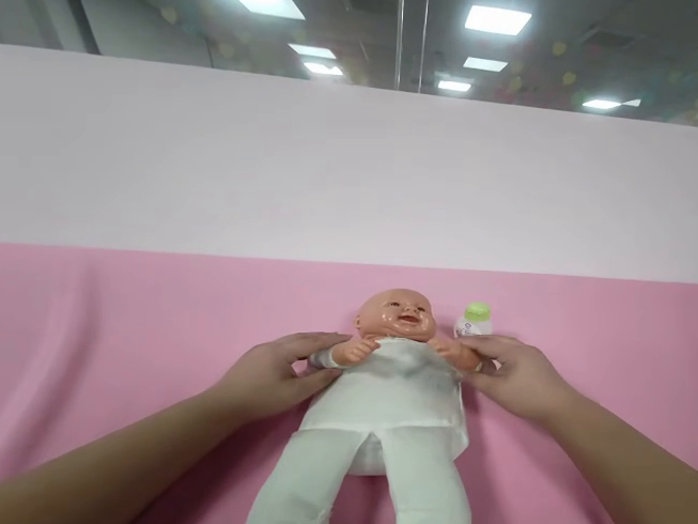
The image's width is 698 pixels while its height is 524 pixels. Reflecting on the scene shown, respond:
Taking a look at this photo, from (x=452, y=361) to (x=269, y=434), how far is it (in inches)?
8.84

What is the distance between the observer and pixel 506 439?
0.311 metres

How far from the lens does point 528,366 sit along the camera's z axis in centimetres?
28.4

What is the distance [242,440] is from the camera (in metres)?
0.368

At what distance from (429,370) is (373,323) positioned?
11.7cm

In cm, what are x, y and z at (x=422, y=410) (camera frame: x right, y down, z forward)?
(6.9, 19.5, 30.7)

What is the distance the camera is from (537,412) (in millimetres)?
263

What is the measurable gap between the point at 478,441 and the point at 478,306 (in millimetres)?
244

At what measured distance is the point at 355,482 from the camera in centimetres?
28.8

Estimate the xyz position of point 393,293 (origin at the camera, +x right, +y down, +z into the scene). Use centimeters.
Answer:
(6.4, 6.0, 48.3)

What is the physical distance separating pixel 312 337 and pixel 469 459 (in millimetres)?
243

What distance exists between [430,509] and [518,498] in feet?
0.364

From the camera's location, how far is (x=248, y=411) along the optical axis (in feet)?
1.114

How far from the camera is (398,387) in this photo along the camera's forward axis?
338 mm

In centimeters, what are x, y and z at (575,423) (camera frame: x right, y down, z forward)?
(19.6, 18.9, 24.0)

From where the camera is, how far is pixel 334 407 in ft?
1.078

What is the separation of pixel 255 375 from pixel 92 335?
363 mm

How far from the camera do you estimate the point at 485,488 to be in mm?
260
